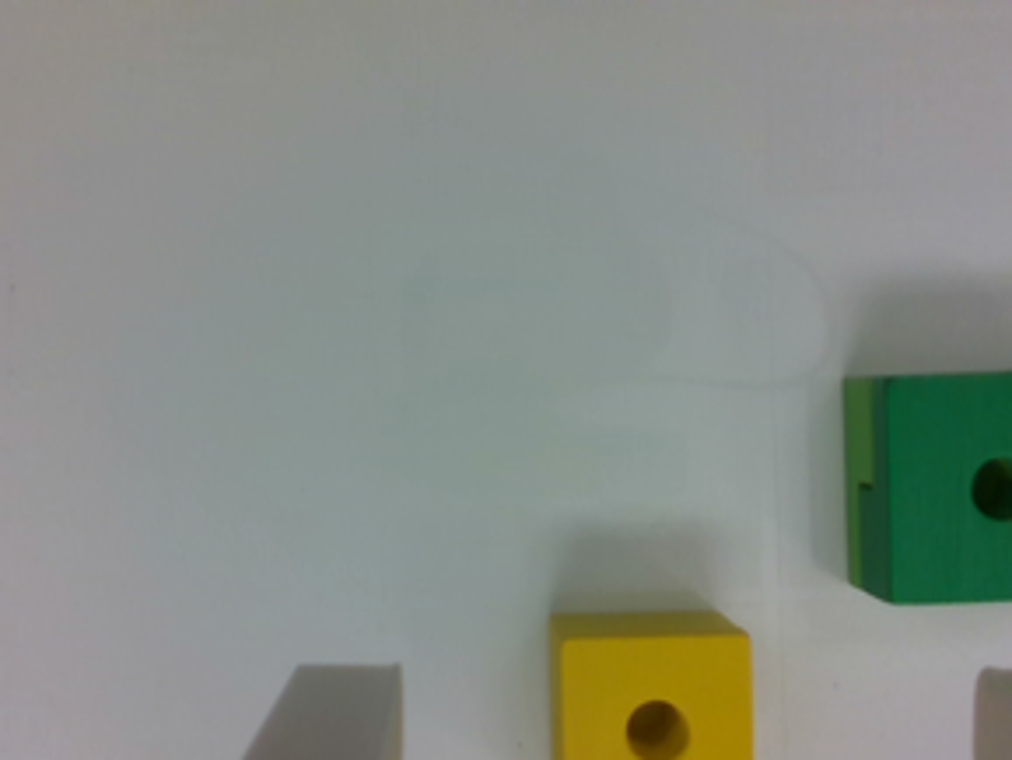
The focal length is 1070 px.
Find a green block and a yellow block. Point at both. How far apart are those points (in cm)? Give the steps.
Green block: pixel (936, 485), depth ≈ 26.4 cm
Yellow block: pixel (653, 740), depth ≈ 27.4 cm
Offset in the image plane ≈ 9.4 cm
Depth offset = 27.4 - 26.4 = 1.0 cm
Total distance = √(offset in the image plane² + depth offset²) = √(9.4² + 1.0²) = 9.5 cm
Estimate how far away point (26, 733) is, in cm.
29.4
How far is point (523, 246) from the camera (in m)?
0.29
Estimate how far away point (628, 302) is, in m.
0.29
